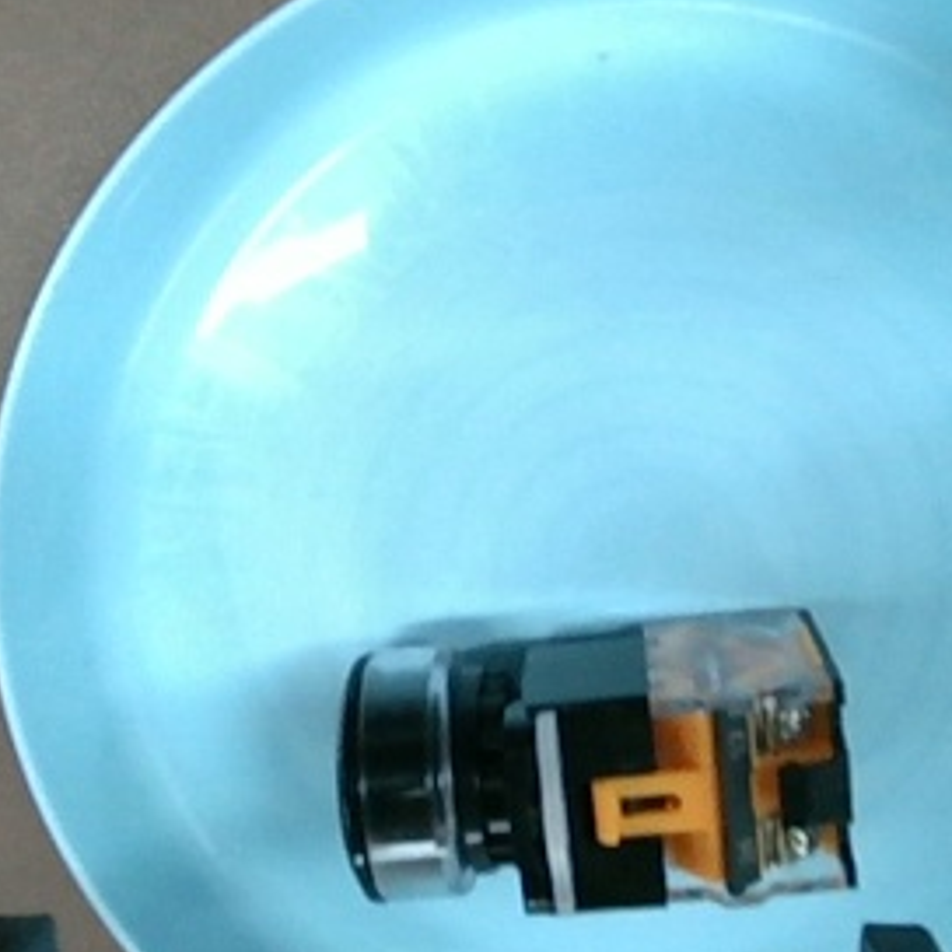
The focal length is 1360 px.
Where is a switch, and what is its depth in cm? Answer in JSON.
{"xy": [603, 771], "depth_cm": 17.5}
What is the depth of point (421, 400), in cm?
19.4
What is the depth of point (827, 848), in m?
0.18
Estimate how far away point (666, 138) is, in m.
0.18
